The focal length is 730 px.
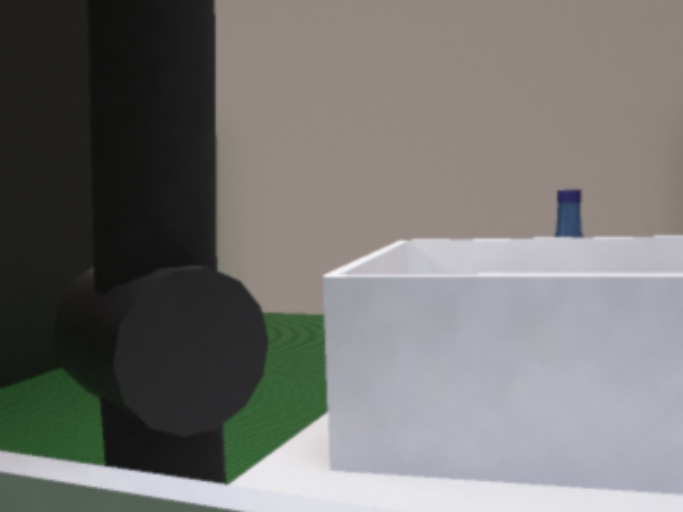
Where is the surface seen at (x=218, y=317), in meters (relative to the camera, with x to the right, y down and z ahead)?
(-0.062, 0.031, 0.365)

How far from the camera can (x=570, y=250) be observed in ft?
3.053

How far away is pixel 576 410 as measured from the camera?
1.858 feet

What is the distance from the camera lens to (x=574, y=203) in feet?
3.126

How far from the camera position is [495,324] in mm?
575

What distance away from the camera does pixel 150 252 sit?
360 millimetres

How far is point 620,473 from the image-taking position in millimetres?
563

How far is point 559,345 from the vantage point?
0.565 m

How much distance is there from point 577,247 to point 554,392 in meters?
0.401

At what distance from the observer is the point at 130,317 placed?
33.7cm

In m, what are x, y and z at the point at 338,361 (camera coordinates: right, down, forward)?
(-0.002, 0.090, 0.610)

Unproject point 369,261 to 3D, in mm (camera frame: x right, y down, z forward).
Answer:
(28, 6, 740)

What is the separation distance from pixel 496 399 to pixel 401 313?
103mm

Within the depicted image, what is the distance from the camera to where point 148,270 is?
36.0cm
